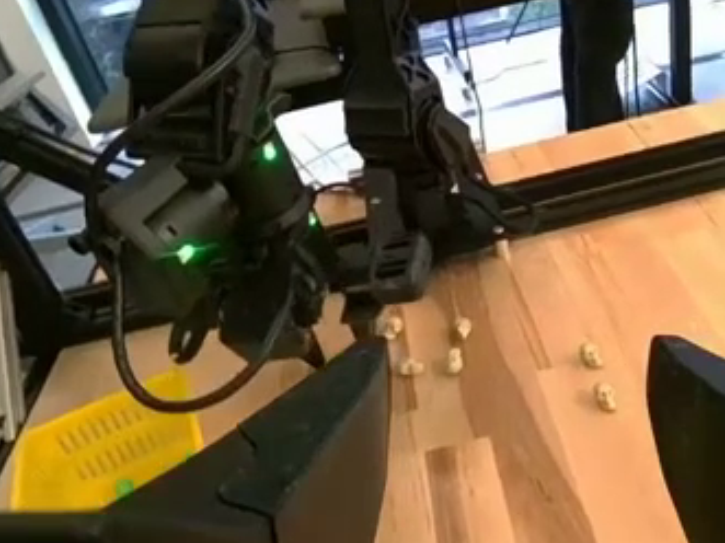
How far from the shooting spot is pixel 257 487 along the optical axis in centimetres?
6.4

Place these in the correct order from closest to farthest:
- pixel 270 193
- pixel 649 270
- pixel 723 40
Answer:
pixel 270 193 → pixel 649 270 → pixel 723 40

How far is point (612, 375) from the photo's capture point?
1.567 ft

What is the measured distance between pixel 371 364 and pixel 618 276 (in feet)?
1.68

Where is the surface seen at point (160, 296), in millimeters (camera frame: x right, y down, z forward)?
(-110, 14, 415)

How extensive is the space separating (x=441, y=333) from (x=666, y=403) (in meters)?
0.47

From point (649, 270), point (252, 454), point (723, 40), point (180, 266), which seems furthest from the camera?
point (723, 40)

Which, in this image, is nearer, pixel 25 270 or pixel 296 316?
pixel 296 316

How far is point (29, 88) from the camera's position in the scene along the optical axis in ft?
7.29

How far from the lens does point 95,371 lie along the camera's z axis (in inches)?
25.18

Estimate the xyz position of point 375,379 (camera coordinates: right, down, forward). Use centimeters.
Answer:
(0.2, 1.3, 9.0)

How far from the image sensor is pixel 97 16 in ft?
11.23

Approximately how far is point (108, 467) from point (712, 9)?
3.54 meters

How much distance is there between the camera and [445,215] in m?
0.63

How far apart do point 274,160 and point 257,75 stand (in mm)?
58

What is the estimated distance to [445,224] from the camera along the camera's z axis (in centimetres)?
63.2

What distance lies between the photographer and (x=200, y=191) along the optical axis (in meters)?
0.41

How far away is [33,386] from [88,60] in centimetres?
323.6

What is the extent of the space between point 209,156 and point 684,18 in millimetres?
2516

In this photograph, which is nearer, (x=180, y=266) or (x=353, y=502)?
(x=353, y=502)

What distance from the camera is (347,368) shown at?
93 mm

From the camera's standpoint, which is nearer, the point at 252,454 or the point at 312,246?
the point at 252,454

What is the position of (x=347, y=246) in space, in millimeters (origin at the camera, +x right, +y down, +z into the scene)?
(-12, -25, 686)
